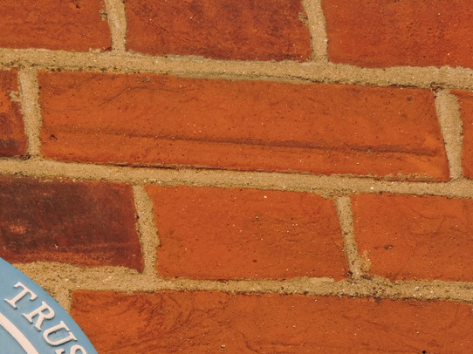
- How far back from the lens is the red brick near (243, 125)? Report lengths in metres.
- About 1.194 metres
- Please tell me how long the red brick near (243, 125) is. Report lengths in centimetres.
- About 22.5 centimetres
